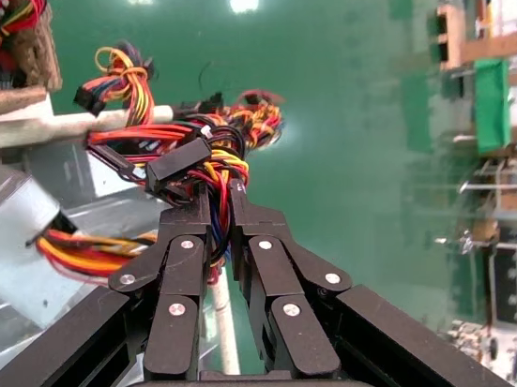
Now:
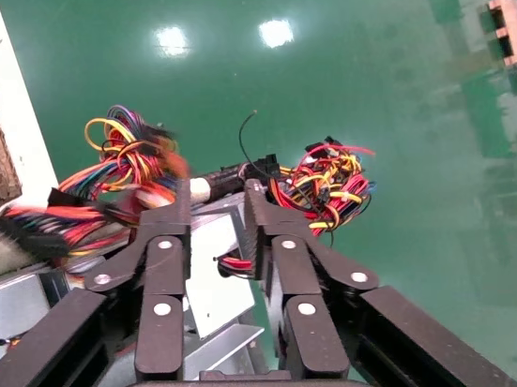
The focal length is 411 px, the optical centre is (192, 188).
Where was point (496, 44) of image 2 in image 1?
[436, 48]
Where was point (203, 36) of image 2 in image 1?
out of view
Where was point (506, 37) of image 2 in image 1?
[445, 43]
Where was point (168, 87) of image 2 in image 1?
[138, 35]
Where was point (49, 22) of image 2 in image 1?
out of view
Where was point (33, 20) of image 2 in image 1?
out of view
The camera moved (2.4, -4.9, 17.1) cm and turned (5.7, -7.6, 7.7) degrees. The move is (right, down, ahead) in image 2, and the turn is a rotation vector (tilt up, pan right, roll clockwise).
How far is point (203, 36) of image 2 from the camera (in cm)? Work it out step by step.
In image 1: out of view, so can't triangulate
Depth by eye ≈ 159.9 cm
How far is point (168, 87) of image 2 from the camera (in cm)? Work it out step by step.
In image 1: (138, 35)
Lens distortion: small
Without the rotation = (138, 35) rotated by (-5.7, 7.6, -7.7) degrees = (177, 86)
Parallax in x = 177 - 168 = 9 px, too small to triangulate
Depth by eye ≈ 146.4 cm
